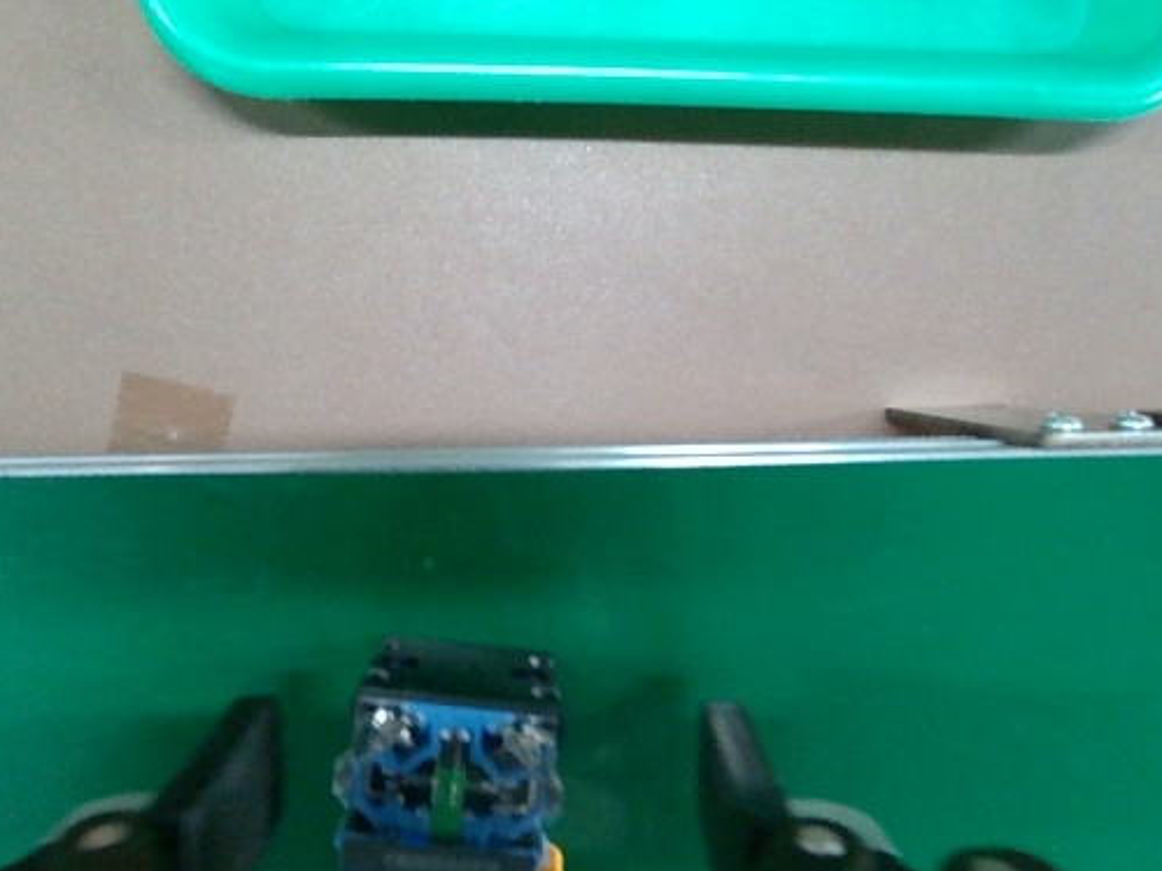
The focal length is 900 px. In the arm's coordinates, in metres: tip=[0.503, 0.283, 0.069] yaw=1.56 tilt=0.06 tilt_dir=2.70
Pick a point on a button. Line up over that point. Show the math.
Button: pixel (450, 769)
Going straight down, the gripper lands at: (496, 739)
Offset right in the picture ≈ -0.005 m
Offset up in the picture ≈ 0.008 m, after correcting for the viewing angle (in raw pixels, the point is below the landing spot)
Picture right, in the arm's axes = (cos(yaw), sin(yaw)) = (cos(1.56), sin(1.56)) = (0.011, 1.000)
Picture up, in the arm's axes = (-sin(yaw), cos(yaw)) = (-1.000, 0.011)
Move = offset right × picture right + offset up × picture up = -0.005 × (0.011, 1.000) + 0.008 × (-1.000, 0.011) = (-0.008, -0.005) m
Target = tip + move = (0.503, 0.283) + (-0.008, -0.005) = (0.495, 0.278) m
Distance to move = √((-0.008)² + (-0.005)²) = 0.009 m
Already lined up (within 0.02 m)? 0.009 < 0.02, so yes
